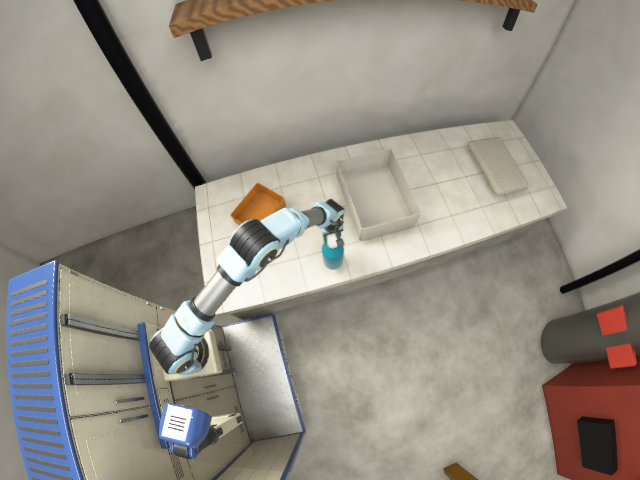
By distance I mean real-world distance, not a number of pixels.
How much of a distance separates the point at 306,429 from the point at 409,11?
97.15 inches

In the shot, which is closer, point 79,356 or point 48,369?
point 48,369

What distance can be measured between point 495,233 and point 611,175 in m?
1.093

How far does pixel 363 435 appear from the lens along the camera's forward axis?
1.578 metres

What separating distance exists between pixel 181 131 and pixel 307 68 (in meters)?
0.804

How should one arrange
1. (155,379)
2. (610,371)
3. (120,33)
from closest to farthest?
1. (155,379)
2. (120,33)
3. (610,371)

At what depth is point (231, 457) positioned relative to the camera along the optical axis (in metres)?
1.106

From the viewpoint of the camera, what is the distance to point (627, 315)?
0.927 m

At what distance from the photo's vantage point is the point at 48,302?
1.584 ft

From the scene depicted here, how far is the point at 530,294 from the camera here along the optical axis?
6.068 feet

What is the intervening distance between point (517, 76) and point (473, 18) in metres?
0.798

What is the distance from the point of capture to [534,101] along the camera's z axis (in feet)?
5.965

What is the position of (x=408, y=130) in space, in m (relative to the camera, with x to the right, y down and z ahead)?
(0.676, -0.836, 2.089)

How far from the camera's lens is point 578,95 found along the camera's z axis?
1.356 meters

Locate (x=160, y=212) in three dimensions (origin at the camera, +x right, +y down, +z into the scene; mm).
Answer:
(-1297, -224, 2164)

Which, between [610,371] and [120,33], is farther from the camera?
[610,371]

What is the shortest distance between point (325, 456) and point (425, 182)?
1810 mm

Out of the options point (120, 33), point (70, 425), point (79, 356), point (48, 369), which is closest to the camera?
point (70, 425)

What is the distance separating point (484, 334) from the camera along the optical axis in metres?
1.773

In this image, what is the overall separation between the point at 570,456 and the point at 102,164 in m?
3.795

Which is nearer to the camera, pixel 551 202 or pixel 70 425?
pixel 70 425

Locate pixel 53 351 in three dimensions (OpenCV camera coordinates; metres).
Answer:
(-0.598, 0.250, 0.440)

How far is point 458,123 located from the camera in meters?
2.125
